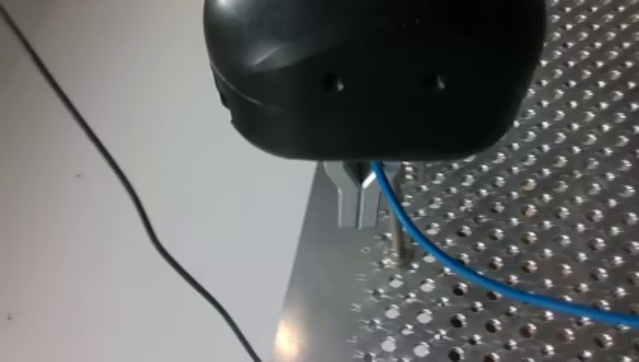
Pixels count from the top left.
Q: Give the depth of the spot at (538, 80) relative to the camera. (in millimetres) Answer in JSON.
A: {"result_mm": 355}
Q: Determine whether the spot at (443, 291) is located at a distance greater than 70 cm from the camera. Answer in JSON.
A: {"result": false}
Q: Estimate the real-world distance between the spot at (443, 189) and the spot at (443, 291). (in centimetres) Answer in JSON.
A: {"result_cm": 7.5}
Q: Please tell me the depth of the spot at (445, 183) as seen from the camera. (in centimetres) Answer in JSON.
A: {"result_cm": 32.8}
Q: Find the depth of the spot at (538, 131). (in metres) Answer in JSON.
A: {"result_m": 0.334}
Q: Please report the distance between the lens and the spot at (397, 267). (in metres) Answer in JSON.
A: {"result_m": 0.305}
